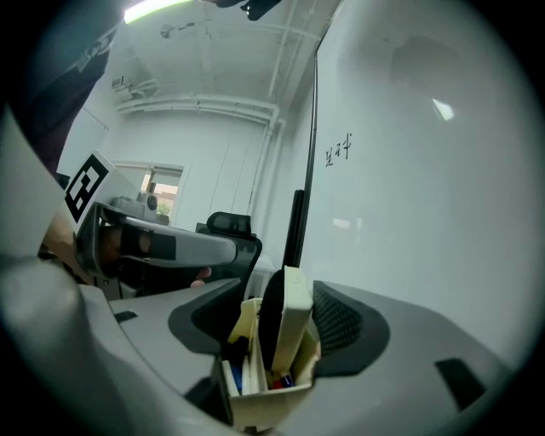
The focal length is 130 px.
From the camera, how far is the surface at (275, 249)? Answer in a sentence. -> The surface at (275, 249) is at a depth of 170.0 centimetres.
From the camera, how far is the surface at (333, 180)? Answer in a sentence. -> The surface at (333, 180) is at a depth of 13.9 centimetres.
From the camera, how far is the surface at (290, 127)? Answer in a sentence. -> The surface at (290, 127) is at a depth of 201.1 centimetres.
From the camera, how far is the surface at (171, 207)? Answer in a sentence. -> The surface at (171, 207) is at a depth of 171.3 centimetres.
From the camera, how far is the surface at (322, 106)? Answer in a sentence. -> The surface at (322, 106) is at a depth of 18.6 centimetres.
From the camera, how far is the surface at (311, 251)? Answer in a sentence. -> The surface at (311, 251) is at a depth of 16.0 centimetres.
